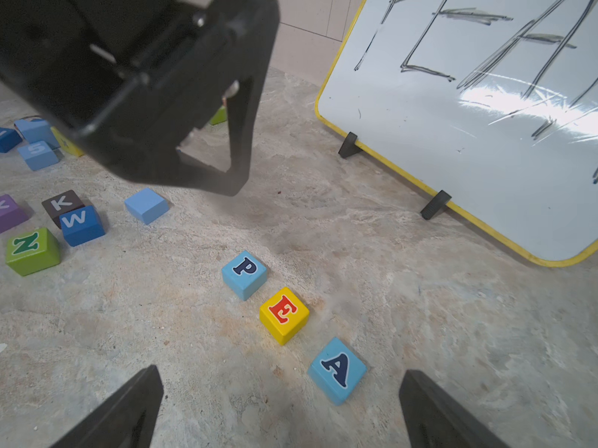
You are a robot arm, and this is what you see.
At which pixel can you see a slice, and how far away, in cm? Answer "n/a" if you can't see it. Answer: n/a
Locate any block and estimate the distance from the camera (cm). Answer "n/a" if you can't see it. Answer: (337, 368), 17 centimetres
